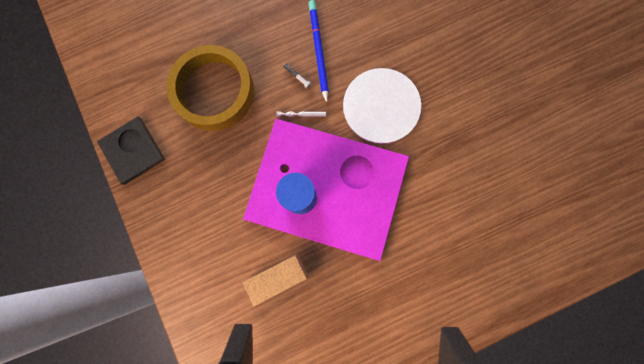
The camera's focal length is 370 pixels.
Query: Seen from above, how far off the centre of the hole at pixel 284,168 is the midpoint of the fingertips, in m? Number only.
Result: 0.12
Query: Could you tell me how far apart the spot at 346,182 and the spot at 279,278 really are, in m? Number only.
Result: 0.13
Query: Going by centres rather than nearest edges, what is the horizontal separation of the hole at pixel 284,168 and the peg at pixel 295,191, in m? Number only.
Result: 0.04
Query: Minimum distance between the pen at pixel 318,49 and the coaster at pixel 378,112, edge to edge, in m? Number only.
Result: 0.02
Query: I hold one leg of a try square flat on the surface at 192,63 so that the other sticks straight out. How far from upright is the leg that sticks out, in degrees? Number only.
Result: 89
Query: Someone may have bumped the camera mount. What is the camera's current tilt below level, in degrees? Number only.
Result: 82
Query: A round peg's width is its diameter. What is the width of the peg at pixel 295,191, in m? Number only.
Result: 0.04
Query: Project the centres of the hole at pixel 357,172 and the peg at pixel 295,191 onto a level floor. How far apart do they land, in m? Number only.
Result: 0.07
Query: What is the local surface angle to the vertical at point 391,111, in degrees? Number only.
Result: 90
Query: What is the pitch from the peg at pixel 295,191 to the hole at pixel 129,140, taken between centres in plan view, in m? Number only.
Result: 0.21
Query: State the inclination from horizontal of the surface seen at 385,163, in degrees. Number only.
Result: 0
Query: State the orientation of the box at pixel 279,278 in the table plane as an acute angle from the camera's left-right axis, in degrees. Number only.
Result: 27
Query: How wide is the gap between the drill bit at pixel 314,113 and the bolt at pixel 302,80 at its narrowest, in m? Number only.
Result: 0.03
